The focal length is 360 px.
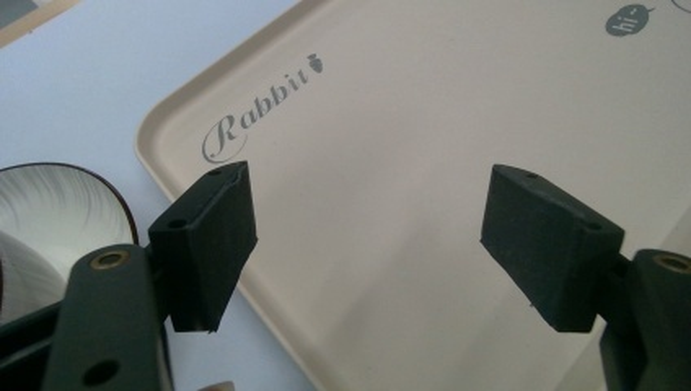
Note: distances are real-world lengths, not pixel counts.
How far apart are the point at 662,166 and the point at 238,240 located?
0.624ft

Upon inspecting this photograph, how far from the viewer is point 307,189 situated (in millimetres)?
190

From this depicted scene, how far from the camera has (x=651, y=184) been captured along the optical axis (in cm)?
16.0

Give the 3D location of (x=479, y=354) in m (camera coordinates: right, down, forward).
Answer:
(0.053, 0.063, 0.139)

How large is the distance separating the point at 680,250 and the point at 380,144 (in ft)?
0.457

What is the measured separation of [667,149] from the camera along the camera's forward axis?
16.7 cm

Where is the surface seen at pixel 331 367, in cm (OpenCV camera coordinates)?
(-0.6, 7.1, 14.5)

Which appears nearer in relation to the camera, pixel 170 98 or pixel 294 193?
pixel 294 193

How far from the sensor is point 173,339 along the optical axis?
0.541 ft

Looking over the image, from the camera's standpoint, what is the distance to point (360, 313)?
6.09 inches

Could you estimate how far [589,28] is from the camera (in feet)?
0.696

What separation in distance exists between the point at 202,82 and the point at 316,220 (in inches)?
5.42

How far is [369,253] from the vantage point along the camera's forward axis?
0.167 m

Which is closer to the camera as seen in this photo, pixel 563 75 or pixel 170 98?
pixel 563 75

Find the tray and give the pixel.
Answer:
(391, 147)

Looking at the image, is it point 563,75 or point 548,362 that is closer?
point 548,362

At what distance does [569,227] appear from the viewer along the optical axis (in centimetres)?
7.6

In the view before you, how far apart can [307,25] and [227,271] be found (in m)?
0.225
